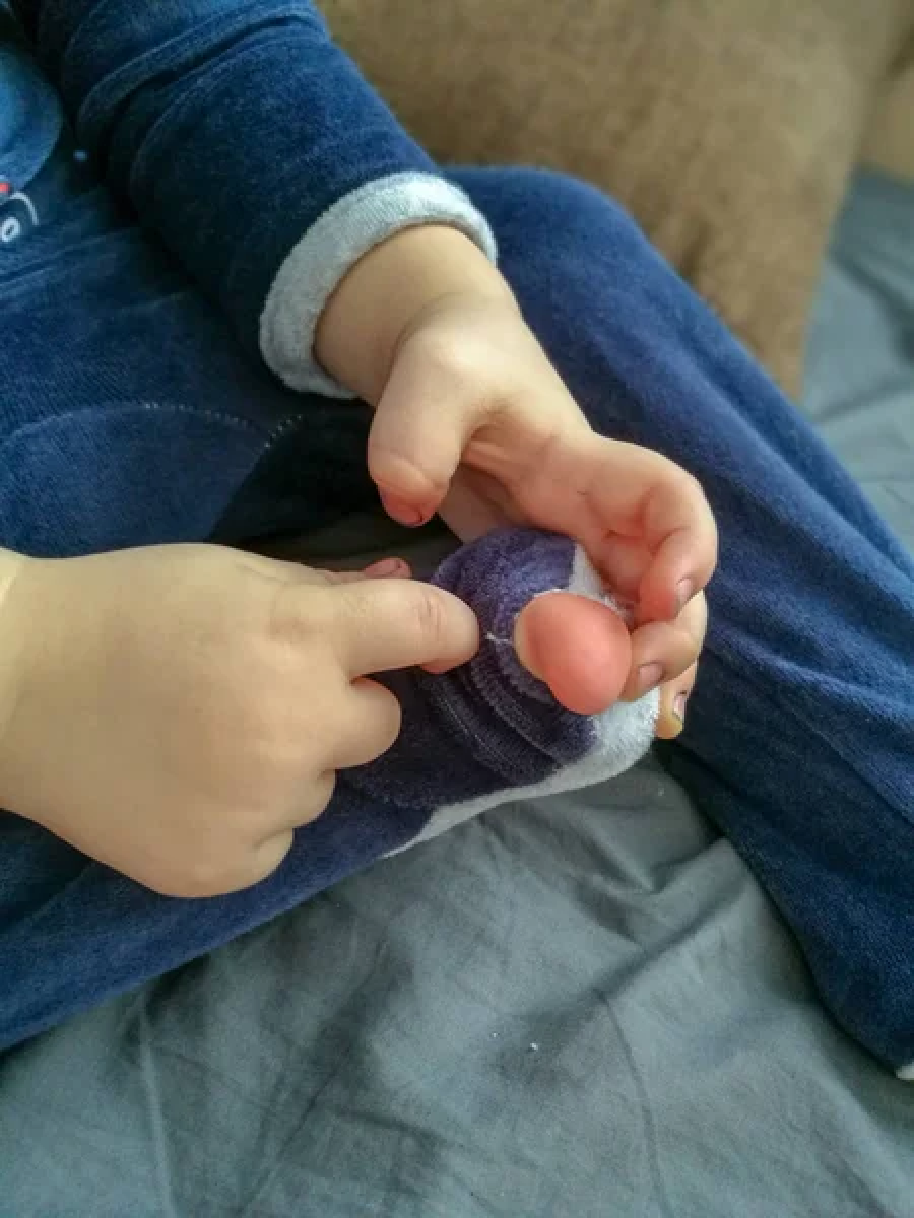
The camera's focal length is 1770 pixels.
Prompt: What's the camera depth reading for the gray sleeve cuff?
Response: roughly 37.4 cm

